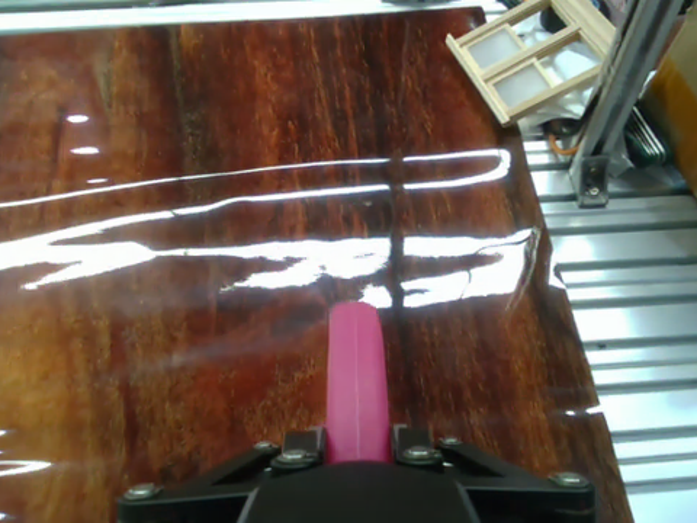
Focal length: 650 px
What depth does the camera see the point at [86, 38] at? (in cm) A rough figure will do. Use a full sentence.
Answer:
The camera sees the point at [86, 38] at a depth of 77 cm.
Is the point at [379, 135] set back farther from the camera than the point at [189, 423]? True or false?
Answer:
True.
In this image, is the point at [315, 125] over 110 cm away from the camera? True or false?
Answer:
False.
